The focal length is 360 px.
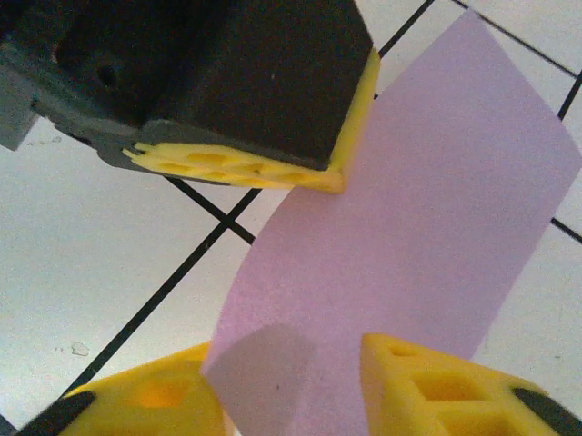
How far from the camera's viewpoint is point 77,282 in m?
0.133

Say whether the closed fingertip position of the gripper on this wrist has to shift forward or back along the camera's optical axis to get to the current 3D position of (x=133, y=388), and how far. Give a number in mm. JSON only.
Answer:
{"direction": "back", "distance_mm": 25}

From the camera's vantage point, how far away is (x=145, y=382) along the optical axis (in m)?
0.071

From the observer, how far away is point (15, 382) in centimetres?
11.9

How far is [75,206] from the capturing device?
0.469ft

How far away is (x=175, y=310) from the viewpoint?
0.135m

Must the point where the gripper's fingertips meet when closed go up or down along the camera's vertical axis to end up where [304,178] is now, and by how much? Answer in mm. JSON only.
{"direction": "up", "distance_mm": 45}

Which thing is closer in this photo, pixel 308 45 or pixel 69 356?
pixel 308 45

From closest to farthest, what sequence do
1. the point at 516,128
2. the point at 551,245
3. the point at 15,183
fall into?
the point at 15,183
the point at 551,245
the point at 516,128

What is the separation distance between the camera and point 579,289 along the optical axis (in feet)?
0.533

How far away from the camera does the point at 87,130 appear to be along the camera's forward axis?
2.38 inches

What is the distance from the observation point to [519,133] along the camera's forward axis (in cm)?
18.8

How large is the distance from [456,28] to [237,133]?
21.1 centimetres

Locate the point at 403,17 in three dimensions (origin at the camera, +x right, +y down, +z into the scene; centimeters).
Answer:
(6.6, -12.0, 20.9)

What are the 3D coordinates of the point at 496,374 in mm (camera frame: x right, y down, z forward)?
(39, 29, 67)

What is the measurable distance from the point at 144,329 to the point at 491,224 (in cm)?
15.6

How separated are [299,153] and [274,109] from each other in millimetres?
10

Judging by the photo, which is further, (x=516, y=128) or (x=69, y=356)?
(x=516, y=128)

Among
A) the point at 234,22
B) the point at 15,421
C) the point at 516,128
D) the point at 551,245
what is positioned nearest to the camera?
the point at 234,22

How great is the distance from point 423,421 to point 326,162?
0.051 m

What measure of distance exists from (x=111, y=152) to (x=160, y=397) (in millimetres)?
54

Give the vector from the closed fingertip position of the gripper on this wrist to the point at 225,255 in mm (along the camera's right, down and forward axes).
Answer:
(-28, -21, 52)

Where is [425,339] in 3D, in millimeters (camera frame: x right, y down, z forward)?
(54, 47, 143)

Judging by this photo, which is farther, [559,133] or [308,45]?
[559,133]

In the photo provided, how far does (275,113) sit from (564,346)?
16.4 cm

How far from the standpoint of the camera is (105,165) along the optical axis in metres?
0.151

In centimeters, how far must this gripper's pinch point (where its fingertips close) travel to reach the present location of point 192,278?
6.3
